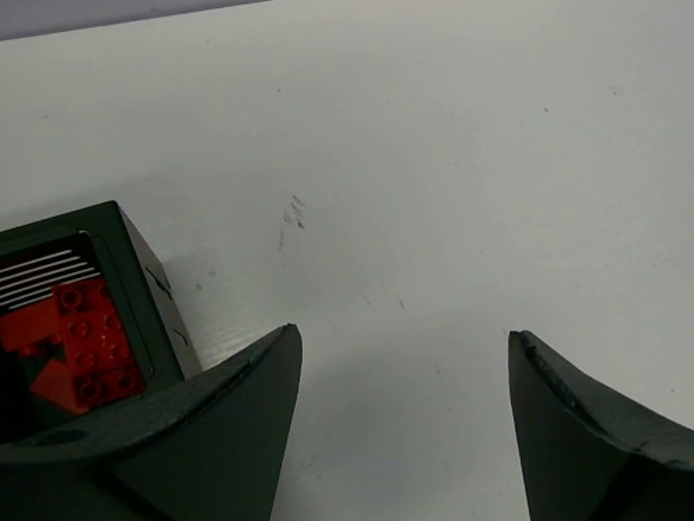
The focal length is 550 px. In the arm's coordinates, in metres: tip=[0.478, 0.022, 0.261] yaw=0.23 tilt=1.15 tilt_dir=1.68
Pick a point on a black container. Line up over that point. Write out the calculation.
Black container: at (136, 300)
Where the gripper would land: (319, 384)
Error right in the image: about -0.093 m
Error up in the image: about 0.027 m
Image right, in the arm's axes = (cos(yaw), sin(yaw)) = (cos(0.23), sin(0.23)) = (0.974, 0.228)
Image up, in the arm's axes = (-sin(yaw), cos(yaw)) = (-0.228, 0.974)
Move = error right * image right + error up * image up = -0.093 * (0.974, 0.228) + 0.027 * (-0.228, 0.974) = (-0.097, 0.005) m
Goal = tip + move = (0.478, 0.022) + (-0.097, 0.005) = (0.381, 0.027) m
Distance to move = sqrt((-0.097)^2 + 0.005^2) = 0.097 m
Lined up to begin with (within 0.02 m)? 0.097 >= 0.02, so no
